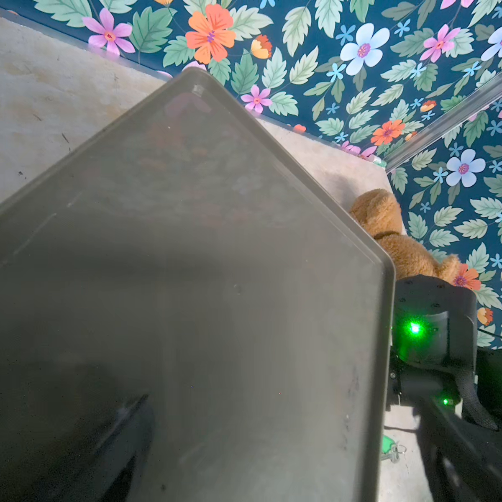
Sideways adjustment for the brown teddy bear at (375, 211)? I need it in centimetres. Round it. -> 15 cm to the right, roughly.
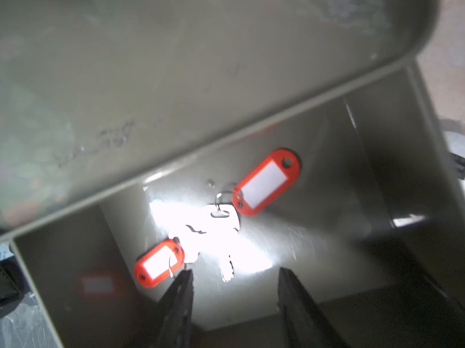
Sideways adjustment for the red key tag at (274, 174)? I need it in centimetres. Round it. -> 3 cm to the right, roughly.
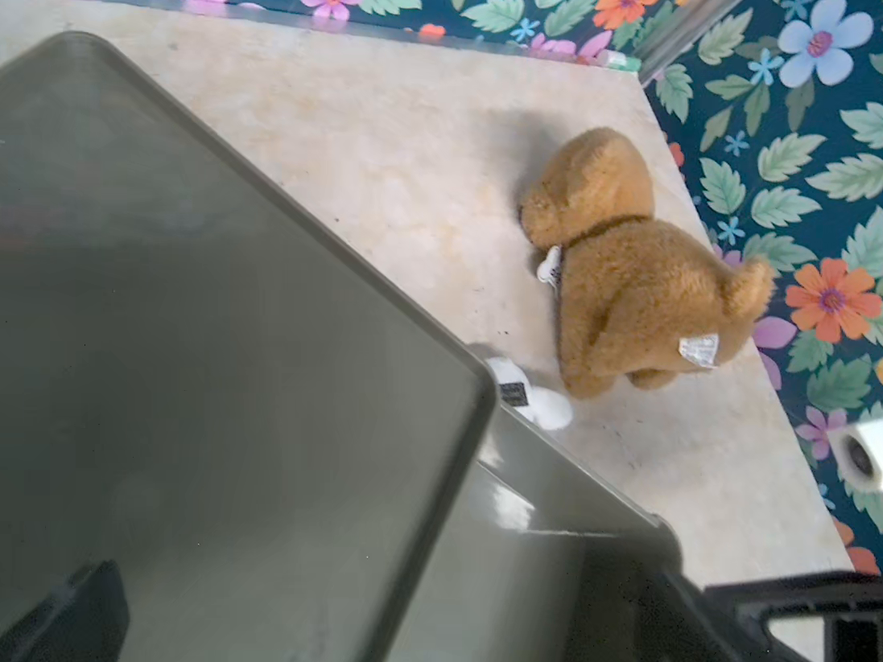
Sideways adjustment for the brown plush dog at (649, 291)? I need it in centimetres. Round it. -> 21 cm to the right, roughly.
